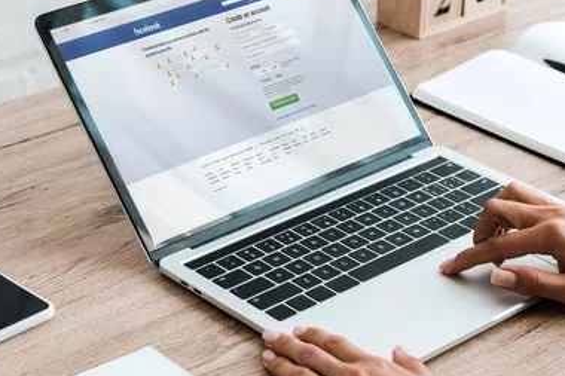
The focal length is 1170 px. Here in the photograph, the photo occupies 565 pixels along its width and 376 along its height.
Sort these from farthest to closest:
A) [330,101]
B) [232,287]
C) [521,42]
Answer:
[521,42] → [330,101] → [232,287]

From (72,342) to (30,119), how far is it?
51cm

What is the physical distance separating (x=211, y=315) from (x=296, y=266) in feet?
0.34

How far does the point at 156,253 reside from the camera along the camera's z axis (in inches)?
45.9

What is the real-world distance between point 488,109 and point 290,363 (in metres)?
0.60

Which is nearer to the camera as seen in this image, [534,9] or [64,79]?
[64,79]

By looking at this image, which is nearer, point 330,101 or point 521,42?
point 330,101

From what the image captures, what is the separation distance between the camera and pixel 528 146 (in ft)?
4.66

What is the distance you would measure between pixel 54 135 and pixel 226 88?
29 centimetres

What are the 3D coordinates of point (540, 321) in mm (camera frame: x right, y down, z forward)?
(240, 125, 1100)

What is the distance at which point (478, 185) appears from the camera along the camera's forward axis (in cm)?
131

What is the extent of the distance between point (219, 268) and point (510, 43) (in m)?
0.73

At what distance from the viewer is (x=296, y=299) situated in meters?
1.10

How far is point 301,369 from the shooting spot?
0.99 m

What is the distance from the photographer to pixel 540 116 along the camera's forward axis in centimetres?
146

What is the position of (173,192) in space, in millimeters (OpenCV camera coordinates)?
(-112, 5, 1199)

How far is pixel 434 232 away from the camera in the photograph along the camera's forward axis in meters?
1.22

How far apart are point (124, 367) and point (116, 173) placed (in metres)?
0.24

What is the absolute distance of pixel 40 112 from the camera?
1.51 meters

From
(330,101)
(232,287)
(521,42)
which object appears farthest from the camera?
(521,42)

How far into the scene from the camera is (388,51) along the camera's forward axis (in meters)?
1.67

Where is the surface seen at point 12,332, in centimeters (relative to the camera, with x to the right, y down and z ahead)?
(-25, 13, 106)
